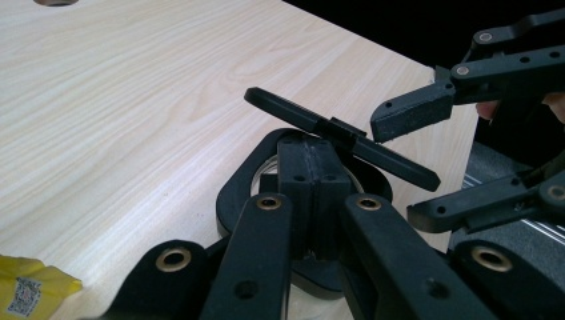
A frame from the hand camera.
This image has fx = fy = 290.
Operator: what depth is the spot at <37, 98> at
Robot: about 254 millimetres
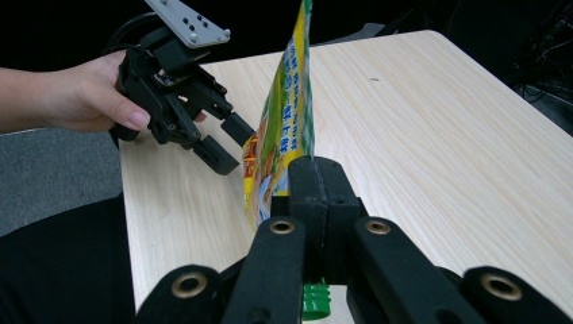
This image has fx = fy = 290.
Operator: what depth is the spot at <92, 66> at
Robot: about 267 millimetres
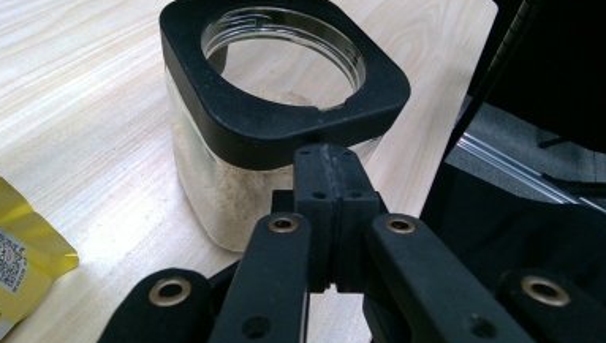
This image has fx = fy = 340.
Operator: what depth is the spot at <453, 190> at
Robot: about 304 millimetres
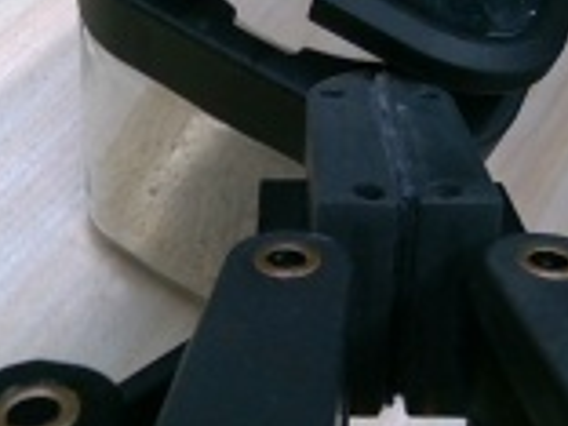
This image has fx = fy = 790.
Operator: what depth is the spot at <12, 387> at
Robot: about 65 millimetres
